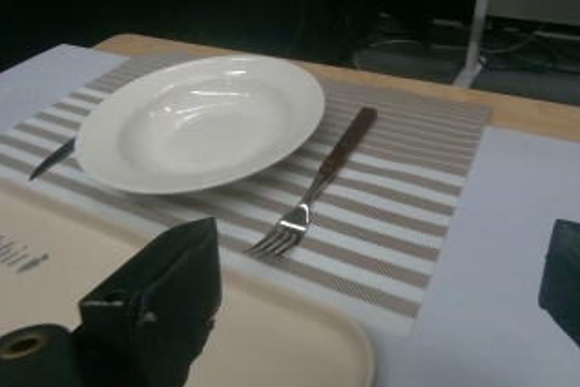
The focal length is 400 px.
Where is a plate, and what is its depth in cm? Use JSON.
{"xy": [216, 115], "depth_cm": 39.3}
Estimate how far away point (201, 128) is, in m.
0.379
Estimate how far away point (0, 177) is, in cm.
33.2
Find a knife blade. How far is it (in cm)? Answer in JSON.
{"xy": [61, 154], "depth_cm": 37.2}
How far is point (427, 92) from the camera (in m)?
0.456
